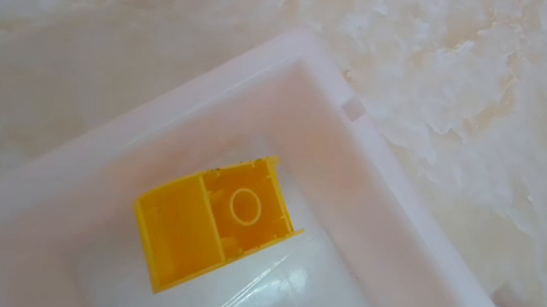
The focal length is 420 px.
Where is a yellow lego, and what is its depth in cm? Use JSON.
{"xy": [216, 214], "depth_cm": 15.7}
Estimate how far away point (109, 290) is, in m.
0.171
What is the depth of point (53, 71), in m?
0.196
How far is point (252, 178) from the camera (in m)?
0.170
